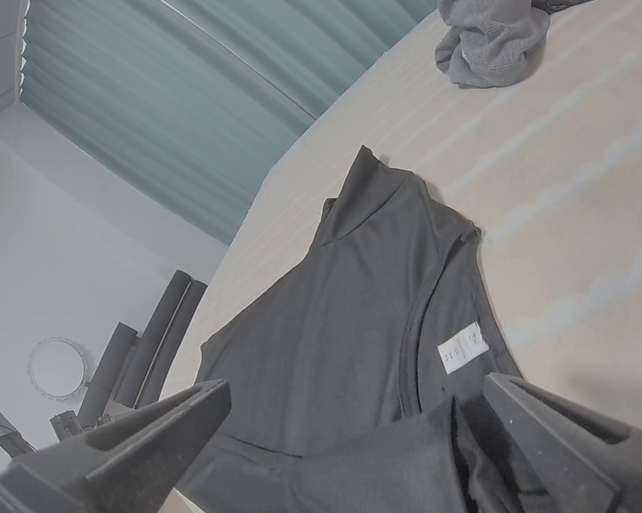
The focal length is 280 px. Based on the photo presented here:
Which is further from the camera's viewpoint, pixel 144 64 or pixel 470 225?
pixel 144 64

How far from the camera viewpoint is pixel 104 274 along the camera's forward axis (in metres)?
2.008

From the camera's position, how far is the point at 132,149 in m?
1.958

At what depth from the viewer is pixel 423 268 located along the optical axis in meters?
0.208

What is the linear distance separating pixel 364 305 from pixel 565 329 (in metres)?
0.163

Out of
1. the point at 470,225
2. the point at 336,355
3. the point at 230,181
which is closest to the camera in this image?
the point at 470,225

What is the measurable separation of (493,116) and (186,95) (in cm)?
195.2

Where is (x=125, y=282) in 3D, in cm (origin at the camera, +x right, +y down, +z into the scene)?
(-162.8, 22.5, 209.5)

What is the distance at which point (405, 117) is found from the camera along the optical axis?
420mm

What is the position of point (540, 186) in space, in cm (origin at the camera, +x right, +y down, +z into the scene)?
(15.7, -4.9, 16.2)

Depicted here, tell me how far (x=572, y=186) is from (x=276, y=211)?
28.81 inches

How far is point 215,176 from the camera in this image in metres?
2.108

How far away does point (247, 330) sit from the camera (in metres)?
0.455

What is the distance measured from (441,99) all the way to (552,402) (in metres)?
0.413

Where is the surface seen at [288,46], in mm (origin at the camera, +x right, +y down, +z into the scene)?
(-197, -1127, 1288)

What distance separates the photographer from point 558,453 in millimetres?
43

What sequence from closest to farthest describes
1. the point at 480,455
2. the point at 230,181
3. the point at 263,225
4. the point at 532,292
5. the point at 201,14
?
the point at 480,455, the point at 532,292, the point at 263,225, the point at 201,14, the point at 230,181

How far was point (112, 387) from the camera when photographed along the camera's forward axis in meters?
1.713

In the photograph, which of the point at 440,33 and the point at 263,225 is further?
the point at 263,225

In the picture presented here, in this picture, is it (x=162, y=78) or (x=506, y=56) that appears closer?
(x=506, y=56)

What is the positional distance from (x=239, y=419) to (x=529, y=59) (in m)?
0.565

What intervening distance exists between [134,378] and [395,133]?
2.338m

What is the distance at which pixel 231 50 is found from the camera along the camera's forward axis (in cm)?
134.2
